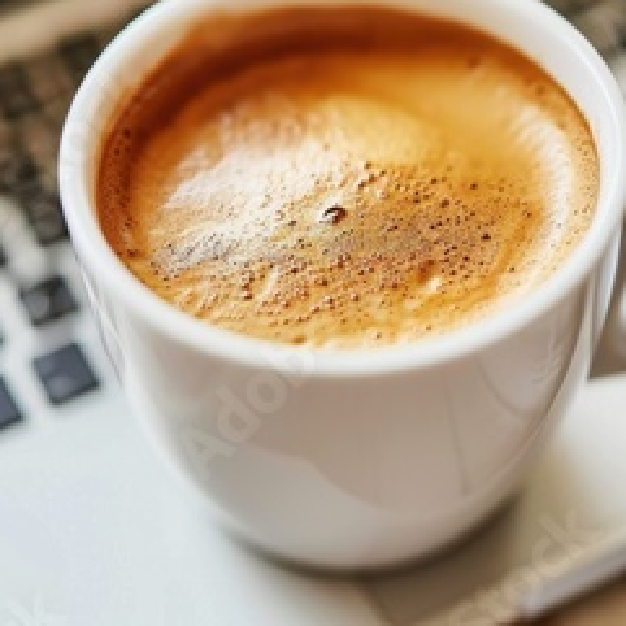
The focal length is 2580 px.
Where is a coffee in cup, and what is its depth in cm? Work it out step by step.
Pixel: (344, 177)
Endpoints: (100, 177), (598, 172)
Size in the image = sqrt((598 - 100)**2 + (177 - 172)**2) = 498 px
Real size ~ 7.9 cm
Distance = focal length * real size / size in the image = 2580 * 7.9 / 498 = 40.9 cm
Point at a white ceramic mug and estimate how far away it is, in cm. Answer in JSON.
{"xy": [424, 396], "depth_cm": 37.8}
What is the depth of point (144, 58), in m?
0.412
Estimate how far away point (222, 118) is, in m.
0.421
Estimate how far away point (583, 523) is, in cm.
43.8
